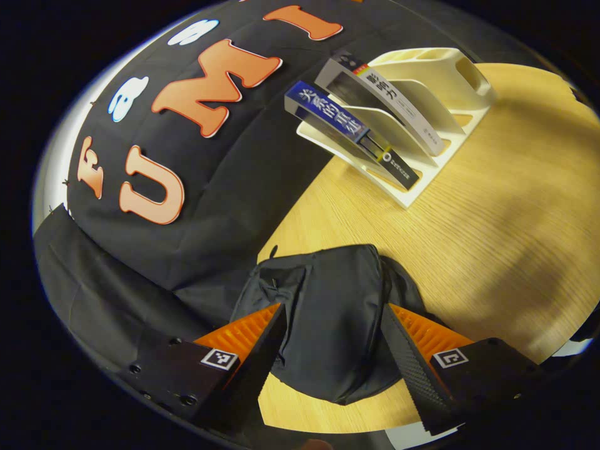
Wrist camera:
Operator: Where along the depth axis is point (360, 265), counting from the camera, in cm? Round it.
Robot: 24 cm.
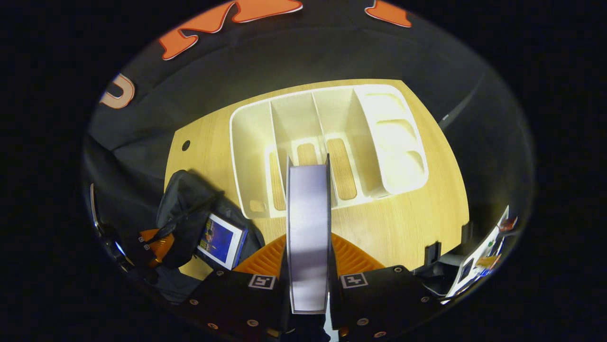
Operator: Where along the depth axis is point (407, 172), counting from the camera, in cm? Round it.
Robot: 22 cm.
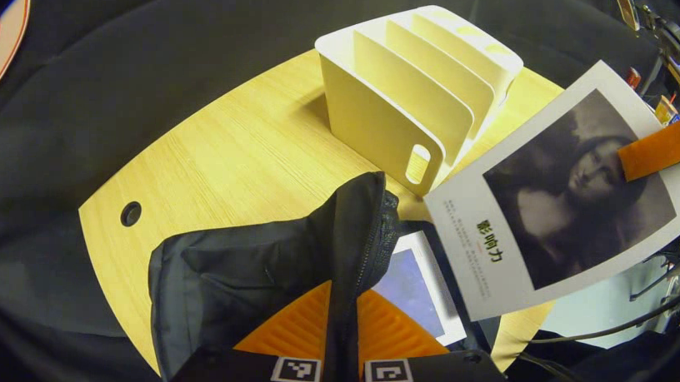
Operator: Where along the depth axis is point (215, 129), counting from the camera, in cm? Round it.
Robot: 48 cm.
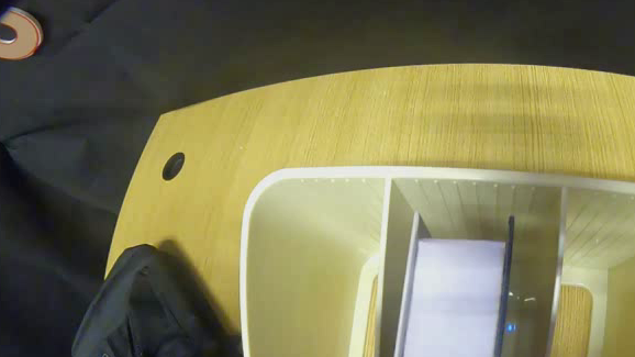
Operator: Where along the depth axis is point (611, 241), counting from the camera, in cm? Round it.
Robot: 16 cm.
